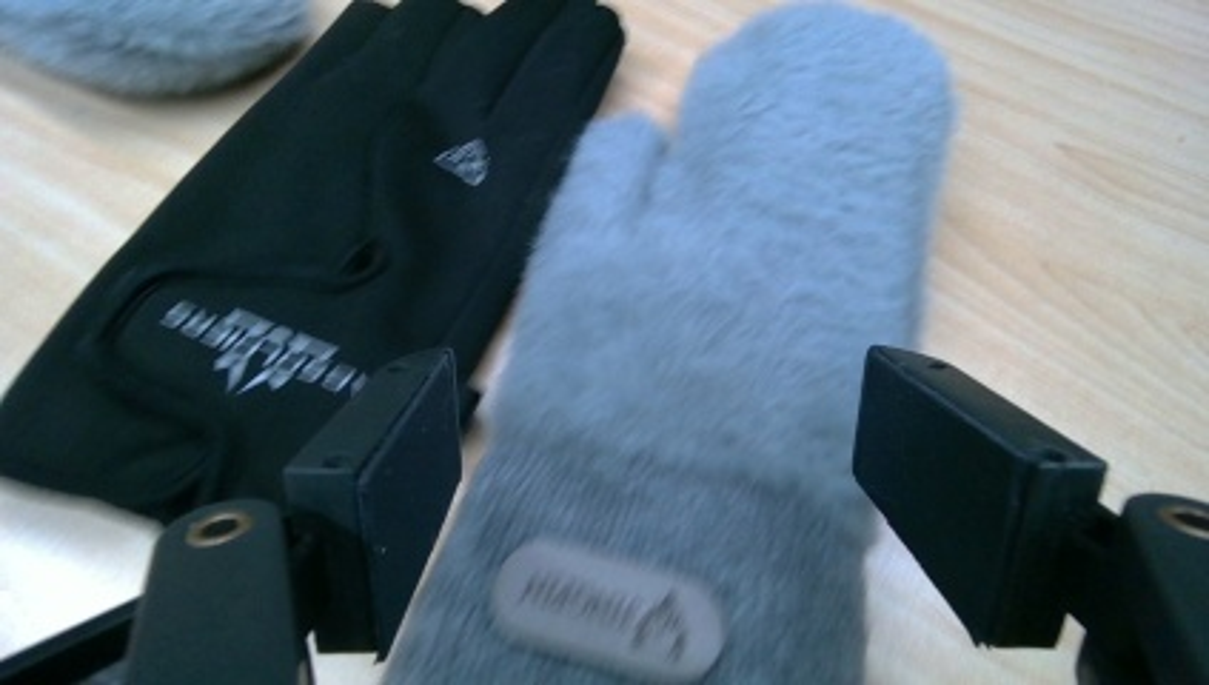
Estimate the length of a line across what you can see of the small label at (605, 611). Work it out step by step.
Actual size: about 4.0 cm
Edges: (496, 581), (724, 645)
Size in pixels = sqrt((724 - 496)^2 + (645 - 581)^2) = 237 px
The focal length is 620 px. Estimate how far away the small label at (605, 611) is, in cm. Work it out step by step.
Depth = focal length * actual size / size in pixels = 620 * 4.0 / 237 = 10.5 cm
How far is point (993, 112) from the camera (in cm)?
21.8
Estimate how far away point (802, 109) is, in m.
0.184
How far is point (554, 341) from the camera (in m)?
0.150
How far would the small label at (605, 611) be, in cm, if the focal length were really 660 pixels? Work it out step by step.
Depth = focal length * actual size / size in pixels = 660 * 4.0 / 237 = 11.1 cm
